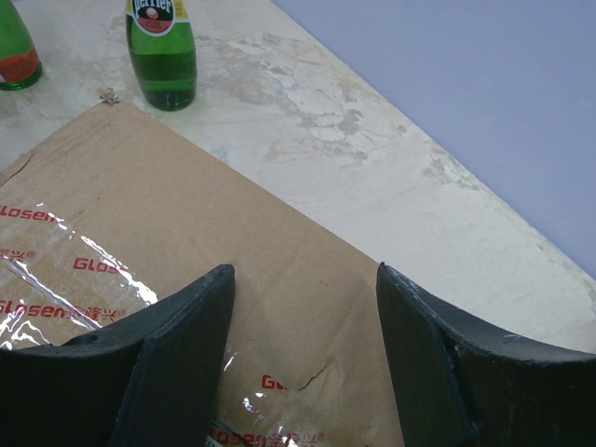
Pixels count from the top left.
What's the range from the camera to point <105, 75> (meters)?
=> 0.438 meters from the camera.
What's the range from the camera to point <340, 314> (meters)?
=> 0.150 meters from the camera.
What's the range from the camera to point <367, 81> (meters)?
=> 0.516 meters from the camera.
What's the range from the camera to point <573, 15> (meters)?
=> 0.315 meters from the camera.
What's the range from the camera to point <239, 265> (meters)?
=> 0.151 meters from the camera.
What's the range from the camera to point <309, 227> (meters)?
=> 0.169 meters from the camera.
